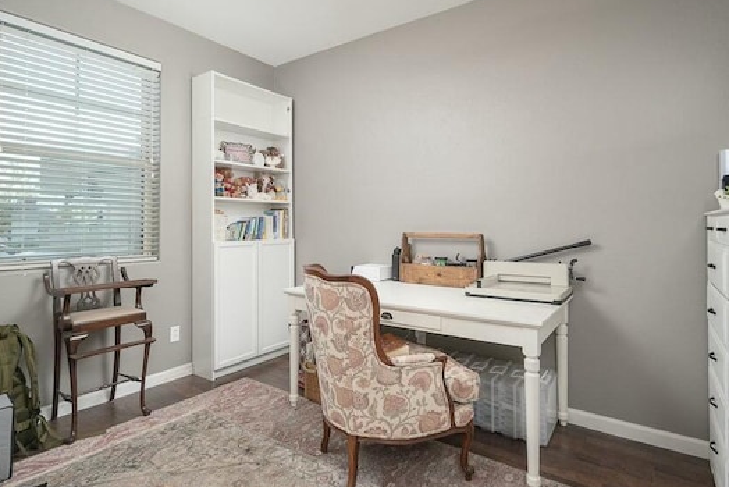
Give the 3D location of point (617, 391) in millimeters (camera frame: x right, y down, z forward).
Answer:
(1424, 832, 2129)

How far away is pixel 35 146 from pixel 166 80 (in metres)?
1.00

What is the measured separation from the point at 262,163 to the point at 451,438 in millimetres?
2632

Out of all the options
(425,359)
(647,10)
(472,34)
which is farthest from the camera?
(472,34)

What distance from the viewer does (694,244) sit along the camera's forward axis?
1.90 meters

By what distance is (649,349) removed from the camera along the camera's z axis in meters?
2.04

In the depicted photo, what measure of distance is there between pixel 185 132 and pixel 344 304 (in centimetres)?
232

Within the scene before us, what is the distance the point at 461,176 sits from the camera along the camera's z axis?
2673mm

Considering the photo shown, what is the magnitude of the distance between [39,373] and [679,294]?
3651 millimetres

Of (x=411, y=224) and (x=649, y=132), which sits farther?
(x=411, y=224)

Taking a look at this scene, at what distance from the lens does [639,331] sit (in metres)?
2.06

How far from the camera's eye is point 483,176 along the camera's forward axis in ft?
8.45

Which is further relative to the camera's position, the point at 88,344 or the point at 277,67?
the point at 277,67

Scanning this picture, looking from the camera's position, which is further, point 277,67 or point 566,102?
point 277,67

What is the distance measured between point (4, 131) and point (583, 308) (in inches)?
137

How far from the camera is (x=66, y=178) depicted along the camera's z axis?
2.55 metres

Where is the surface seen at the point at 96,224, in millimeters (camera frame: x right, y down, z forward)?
(-1776, -127, 2698)

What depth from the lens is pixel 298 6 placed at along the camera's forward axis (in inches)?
108

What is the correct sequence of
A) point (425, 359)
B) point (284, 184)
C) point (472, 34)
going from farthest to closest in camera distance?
point (284, 184) > point (472, 34) > point (425, 359)

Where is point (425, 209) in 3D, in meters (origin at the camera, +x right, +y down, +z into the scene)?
(0.45, -0.25, 2.86)

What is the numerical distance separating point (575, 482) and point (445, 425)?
27.0 inches

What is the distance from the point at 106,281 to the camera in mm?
2674

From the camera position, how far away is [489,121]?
2540 millimetres
